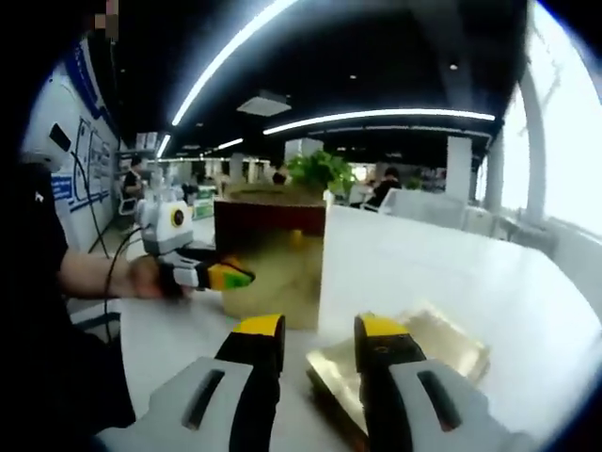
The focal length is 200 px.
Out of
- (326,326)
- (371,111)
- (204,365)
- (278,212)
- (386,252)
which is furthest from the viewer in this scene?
(371,111)

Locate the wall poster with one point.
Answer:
(83, 151)

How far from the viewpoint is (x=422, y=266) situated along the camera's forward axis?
42.7cm

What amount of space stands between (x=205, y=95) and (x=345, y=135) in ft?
12.239

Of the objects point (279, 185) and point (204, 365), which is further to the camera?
point (279, 185)

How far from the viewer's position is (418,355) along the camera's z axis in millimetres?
63

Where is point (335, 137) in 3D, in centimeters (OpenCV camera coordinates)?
(51.7, -247.3, 518.9)

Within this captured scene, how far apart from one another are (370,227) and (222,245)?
26.47 inches

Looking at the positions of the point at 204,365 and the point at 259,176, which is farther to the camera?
the point at 259,176

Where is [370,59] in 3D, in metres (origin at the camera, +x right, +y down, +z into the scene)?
(0.774, -2.424, 2.073)

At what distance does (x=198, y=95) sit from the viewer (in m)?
2.841

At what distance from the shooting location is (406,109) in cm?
330.4

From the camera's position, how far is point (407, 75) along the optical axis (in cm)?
226.9

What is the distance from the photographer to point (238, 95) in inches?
124.68

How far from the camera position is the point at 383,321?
9.6 cm

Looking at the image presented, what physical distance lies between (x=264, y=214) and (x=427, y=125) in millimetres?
5295

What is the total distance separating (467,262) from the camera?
1.468 feet

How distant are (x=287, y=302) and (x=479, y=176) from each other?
19.249 ft
